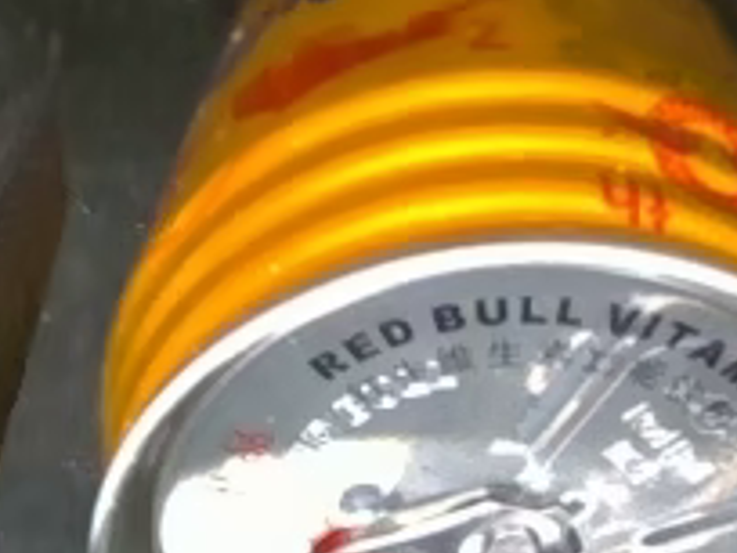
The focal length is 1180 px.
more distant: pixel (88, 272) or pixel (532, 168): Pixel (88, 272).
the gold can @ (500, 399) distance from viewpoint: 7.4 cm.
distance the gold can @ (500, 399) to pixel (532, 168): 1.5 cm.
depth to pixel (493, 211): 7.0 cm.
